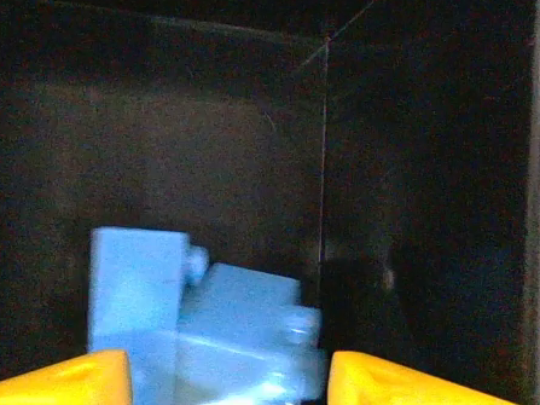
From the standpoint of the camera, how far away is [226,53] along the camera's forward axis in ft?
0.46

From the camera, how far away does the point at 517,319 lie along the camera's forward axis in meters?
0.08

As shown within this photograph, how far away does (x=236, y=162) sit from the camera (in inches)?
5.50

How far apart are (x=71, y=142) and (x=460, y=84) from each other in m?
0.10

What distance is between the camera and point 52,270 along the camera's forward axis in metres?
0.12

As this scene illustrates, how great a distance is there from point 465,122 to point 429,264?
0.03 m

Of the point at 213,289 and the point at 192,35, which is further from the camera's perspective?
the point at 192,35

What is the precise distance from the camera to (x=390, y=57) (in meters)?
0.12

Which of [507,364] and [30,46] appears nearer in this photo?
[507,364]

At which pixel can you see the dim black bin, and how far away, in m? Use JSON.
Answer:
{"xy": [83, 122], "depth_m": 0.127}

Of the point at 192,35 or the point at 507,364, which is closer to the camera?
the point at 507,364

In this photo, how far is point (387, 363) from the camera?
3.35 inches

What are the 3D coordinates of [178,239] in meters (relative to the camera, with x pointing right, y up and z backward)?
(-0.021, -0.008, -0.105)

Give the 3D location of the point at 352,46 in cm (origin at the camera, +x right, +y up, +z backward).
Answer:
(2.3, 4.4, -13.8)

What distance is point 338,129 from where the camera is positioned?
0.462ft

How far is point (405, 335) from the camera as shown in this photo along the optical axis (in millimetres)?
109

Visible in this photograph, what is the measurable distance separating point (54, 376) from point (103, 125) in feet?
0.25

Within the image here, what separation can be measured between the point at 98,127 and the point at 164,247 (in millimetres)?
47
